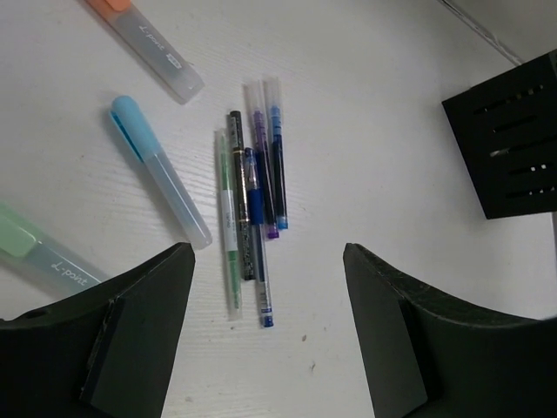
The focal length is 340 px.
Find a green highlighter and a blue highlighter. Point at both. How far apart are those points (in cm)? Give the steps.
Green highlighter: pixel (43, 254), depth ≈ 19.9 cm
Blue highlighter: pixel (161, 170), depth ≈ 23.8 cm
Difference across the image ≈ 7.8 cm
Depth difference = 23.8 - 19.9 = 3.9 cm
Total distance = √(difference across the image² + depth difference²) = √(7.8² + 3.9²) = 8.7 cm
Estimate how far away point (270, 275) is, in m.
0.29
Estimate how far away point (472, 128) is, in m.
0.46
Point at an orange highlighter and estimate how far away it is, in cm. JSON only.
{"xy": [144, 39], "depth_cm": 25.4}
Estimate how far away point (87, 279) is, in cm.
21.4
